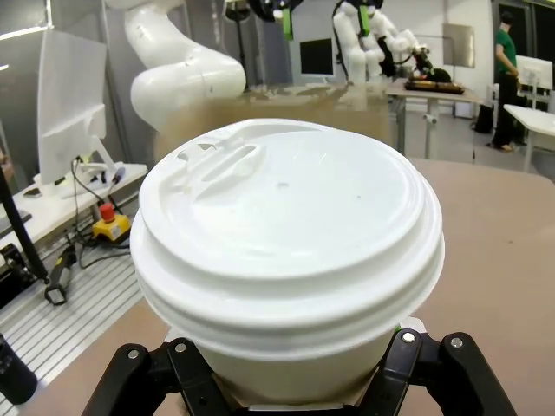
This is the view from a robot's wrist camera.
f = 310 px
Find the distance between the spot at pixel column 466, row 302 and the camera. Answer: 28.7 cm, roughly.
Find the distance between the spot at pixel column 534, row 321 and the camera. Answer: 23.7 cm, roughly.
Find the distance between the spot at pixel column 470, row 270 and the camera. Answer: 33.0 cm, roughly.
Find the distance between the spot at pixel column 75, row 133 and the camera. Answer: 70.9 cm, roughly.
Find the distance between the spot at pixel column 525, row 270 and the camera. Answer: 30.7 cm, roughly.
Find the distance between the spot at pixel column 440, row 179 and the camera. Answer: 56.6 cm, roughly.
